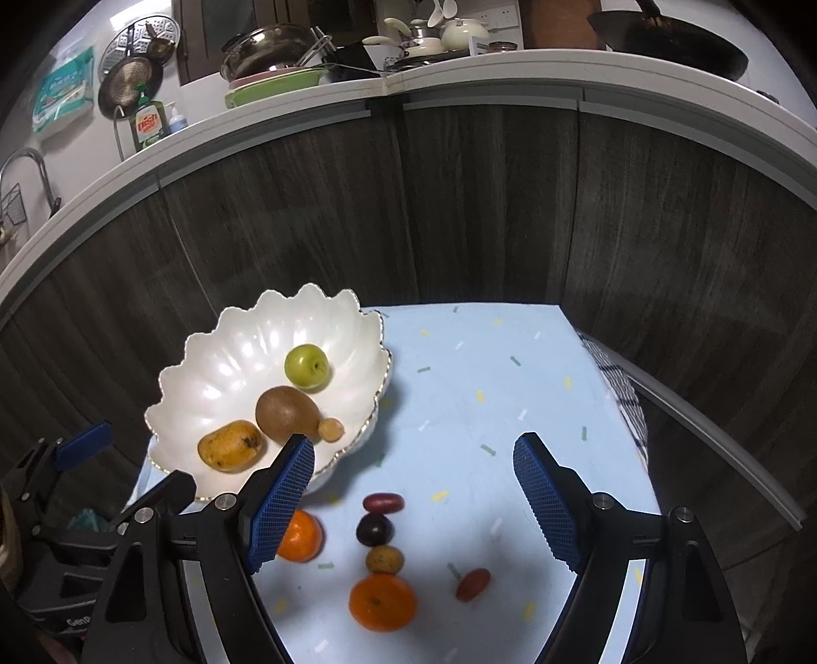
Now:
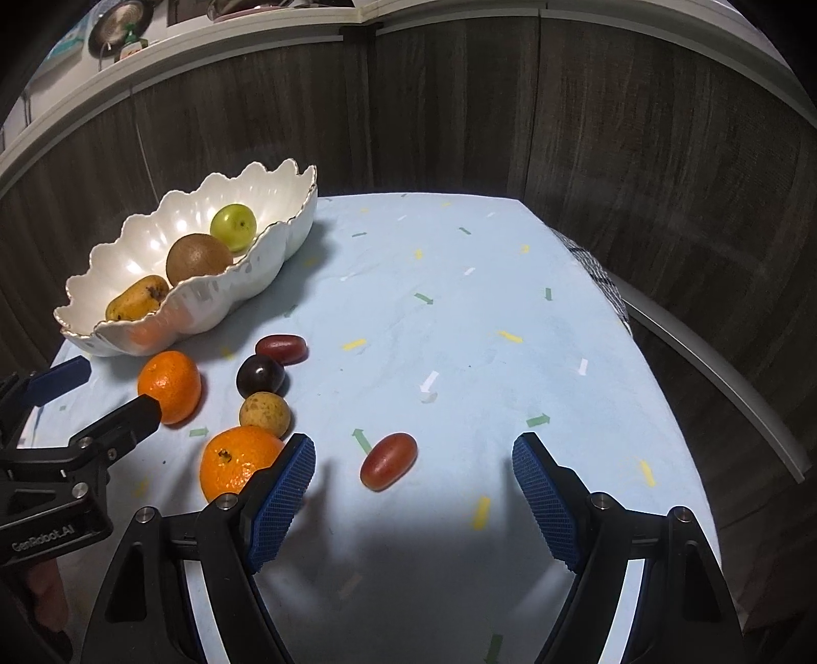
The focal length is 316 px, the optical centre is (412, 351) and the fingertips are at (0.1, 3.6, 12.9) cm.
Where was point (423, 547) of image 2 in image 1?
[494, 632]
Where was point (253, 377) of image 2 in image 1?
[371, 533]
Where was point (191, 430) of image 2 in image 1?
[318, 564]
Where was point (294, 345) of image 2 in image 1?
[395, 502]
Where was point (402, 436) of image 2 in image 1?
[482, 570]
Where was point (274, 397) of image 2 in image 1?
[392, 551]
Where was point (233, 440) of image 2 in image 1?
[374, 586]
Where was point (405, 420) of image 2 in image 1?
[481, 555]
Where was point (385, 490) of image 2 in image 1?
[471, 601]
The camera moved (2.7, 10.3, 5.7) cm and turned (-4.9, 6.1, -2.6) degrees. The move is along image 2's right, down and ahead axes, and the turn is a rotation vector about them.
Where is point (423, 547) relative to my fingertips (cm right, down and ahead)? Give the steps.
In image 1: (494, 632)
Lens distortion: too large to triangulate
Depth ≈ 11.4 cm
Right of the camera ≈ 0.4 cm
Down from the camera ≈ 8.2 cm
From the fingertips = (right, down, depth) - fingertips = (0.4, 8.2, 11.4) - (0.1, 3.6, 12.9) = (0.3, 4.6, -1.5) cm
Between the fingers? no
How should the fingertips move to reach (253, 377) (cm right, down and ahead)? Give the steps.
In image 1: (371, 533)
Lens distortion: too large to triangulate
Depth ≈ 15.4 cm
Right of the camera ≈ -8.6 cm
Down from the camera ≈ 1.4 cm
From the fingertips = (right, down, depth) - fingertips = (-8.6, 1.4, 15.4) - (0.1, 3.6, 12.9) = (-8.7, -2.2, 2.5) cm
Between the fingers? no
